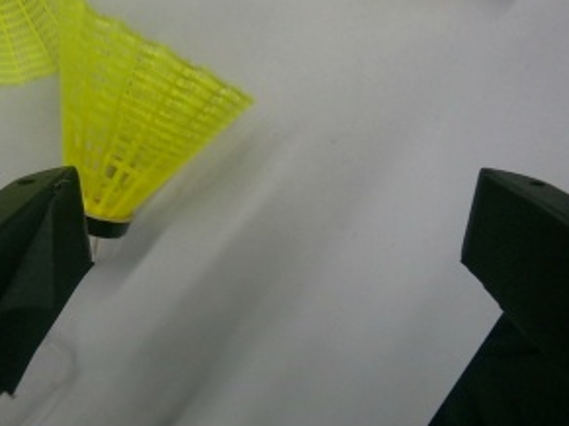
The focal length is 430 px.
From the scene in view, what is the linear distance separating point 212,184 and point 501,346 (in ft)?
0.45

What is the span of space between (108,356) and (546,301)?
14.1cm

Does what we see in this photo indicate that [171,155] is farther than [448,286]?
No

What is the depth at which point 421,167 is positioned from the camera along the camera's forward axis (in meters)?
0.18

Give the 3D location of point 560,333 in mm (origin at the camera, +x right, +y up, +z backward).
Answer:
(48, -21, -77)

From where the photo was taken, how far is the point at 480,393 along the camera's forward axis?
0.585ft

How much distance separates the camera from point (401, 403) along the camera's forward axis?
6.83 inches

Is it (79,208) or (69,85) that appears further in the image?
(69,85)

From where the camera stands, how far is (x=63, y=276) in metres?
0.08

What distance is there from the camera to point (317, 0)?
0.17 meters

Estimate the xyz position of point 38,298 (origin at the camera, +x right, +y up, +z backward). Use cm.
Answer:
(-4.5, -1.6, -7.5)

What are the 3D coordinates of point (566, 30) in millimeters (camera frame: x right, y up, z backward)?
(123, 80, -193)

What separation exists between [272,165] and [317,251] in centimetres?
3.8

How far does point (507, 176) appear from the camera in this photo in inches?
3.58

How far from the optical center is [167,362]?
0.16 metres

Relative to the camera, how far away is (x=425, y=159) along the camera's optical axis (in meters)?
0.18

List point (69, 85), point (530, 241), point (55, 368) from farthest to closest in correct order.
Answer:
1. point (55, 368)
2. point (69, 85)
3. point (530, 241)

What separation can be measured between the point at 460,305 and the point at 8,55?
0.20 m

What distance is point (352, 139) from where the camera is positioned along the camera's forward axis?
0.17 metres

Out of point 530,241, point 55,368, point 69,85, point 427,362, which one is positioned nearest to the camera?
point 530,241

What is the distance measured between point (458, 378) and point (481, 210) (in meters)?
0.11

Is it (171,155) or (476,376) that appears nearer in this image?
(171,155)

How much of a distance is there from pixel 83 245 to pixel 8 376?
3.2 cm
